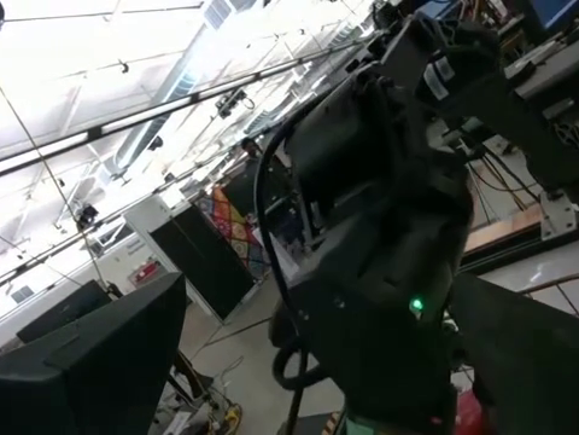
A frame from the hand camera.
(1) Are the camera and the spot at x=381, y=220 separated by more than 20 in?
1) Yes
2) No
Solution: 2
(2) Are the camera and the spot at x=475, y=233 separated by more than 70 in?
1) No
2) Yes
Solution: 1
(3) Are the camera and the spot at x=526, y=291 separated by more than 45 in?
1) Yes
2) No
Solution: 2
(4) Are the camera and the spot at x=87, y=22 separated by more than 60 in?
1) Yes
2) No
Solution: 1
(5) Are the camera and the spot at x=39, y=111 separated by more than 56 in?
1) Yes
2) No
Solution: 1
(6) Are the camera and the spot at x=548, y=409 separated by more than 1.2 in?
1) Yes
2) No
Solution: 1
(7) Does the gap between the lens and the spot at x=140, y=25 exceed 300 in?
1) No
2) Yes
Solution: 1
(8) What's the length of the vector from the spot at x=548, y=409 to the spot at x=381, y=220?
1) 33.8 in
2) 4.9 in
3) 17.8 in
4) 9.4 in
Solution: 2
